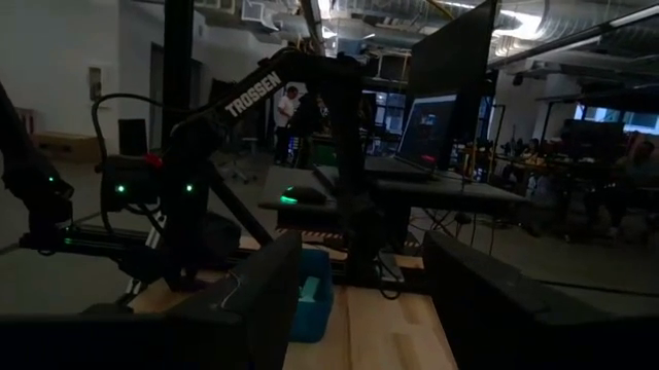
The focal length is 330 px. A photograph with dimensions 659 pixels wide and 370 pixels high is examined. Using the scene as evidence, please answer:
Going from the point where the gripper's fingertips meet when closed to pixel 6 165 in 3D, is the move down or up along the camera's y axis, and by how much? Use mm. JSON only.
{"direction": "up", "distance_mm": 52}

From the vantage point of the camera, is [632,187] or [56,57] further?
[56,57]

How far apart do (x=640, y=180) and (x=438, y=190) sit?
4304 millimetres

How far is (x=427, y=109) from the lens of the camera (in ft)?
3.672

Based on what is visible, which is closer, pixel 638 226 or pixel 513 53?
pixel 638 226

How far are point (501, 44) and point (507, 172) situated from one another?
1786 mm

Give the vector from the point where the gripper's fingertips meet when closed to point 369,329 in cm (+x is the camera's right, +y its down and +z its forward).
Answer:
(4.6, 20.0, 39.9)

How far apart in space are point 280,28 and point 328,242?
512.3 cm

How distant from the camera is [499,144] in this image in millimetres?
4992

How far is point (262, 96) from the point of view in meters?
0.482

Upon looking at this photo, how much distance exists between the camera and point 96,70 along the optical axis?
4.625 meters

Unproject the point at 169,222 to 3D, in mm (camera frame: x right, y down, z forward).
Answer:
(-235, 53, 481)

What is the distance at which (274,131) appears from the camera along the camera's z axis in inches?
189.90

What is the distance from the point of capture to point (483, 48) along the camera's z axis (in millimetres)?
849

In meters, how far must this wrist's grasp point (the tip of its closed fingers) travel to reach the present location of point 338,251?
0.678

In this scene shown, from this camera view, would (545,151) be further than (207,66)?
No

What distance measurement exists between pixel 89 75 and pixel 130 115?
2.334 ft

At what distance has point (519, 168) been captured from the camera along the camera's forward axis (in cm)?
447.3

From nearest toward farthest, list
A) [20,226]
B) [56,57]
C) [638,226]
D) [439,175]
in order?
[439,175] → [20,226] → [638,226] → [56,57]

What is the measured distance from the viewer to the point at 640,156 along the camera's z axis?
3.767 metres

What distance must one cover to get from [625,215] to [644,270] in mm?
948

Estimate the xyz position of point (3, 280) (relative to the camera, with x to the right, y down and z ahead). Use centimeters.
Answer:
(-187.2, 53.6, 189.2)

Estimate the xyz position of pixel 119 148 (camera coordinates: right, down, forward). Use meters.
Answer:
(-3.148, -0.559, 4.921)

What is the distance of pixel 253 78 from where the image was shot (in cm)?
47.9

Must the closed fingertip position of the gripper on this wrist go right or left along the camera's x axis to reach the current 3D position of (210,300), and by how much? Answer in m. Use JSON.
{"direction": "left", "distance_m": 0.033}

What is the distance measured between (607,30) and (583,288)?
7.985 ft

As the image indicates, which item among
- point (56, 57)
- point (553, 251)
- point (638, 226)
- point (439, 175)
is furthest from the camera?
point (56, 57)
